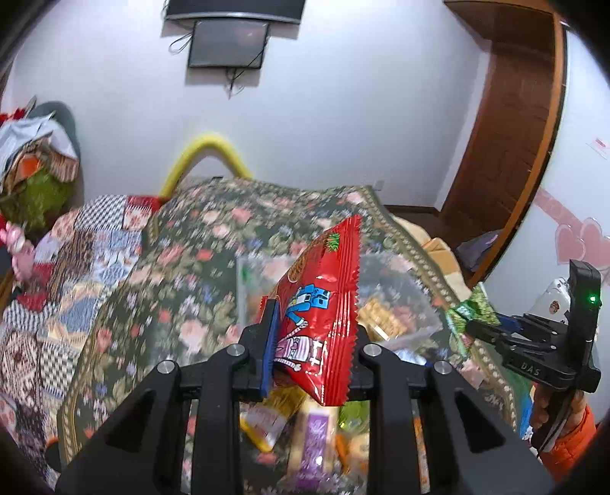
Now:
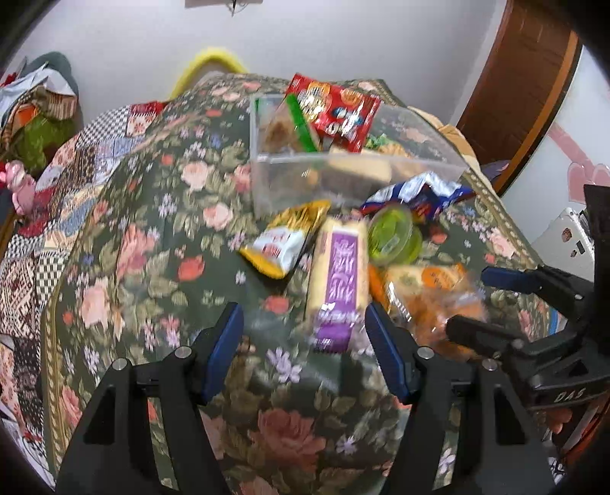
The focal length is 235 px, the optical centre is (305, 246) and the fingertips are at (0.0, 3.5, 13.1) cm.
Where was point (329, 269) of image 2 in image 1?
[304, 443]
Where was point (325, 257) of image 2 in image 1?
[302, 434]
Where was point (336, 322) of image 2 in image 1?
[308, 479]
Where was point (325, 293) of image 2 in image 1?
[301, 461]
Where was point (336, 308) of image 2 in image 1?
[309, 471]
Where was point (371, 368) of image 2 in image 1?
out of view
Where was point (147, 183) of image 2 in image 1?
[149, 341]
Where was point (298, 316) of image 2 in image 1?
[282, 468]
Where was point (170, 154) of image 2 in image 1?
[166, 309]
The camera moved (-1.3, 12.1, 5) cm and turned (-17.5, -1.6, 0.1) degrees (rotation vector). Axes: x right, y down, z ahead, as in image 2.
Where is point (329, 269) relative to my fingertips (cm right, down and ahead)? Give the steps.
Same point in image 1: (304, 443)
Lens distortion: too large to triangulate
Depth by eye ≈ 17.2 cm
Right of the camera = (x - centre x) · depth / focal length = (329 - 305) · 17.2 / 235 = 1.8 cm
Down from the camera = (y - centre y) · depth / focal length = (269 - 246) · 17.2 / 235 = 1.7 cm
From the fingertips = (right, down, depth) - fingertips = (1.8, 1.7, 17.2) - (0.0, 3.5, 13.1) = (1.8, -1.8, 4.1) cm
Between the fingers? no
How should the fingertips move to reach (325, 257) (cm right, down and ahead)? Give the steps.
Same point in image 1: (302, 434)
Lens distortion: too large to triangulate
Depth by eye ≈ 17.9 cm
Right of the camera = (x - centre x) · depth / focal length = (325 - 305) · 17.9 / 235 = 1.5 cm
Down from the camera = (y - centre y) · depth / focal length = (257 - 246) · 17.9 / 235 = 0.8 cm
From the fingertips = (right, down, depth) - fingertips = (1.5, 0.8, 17.9) - (0.0, 3.5, 13.1) = (1.5, -2.7, 4.8) cm
Between the fingers? no
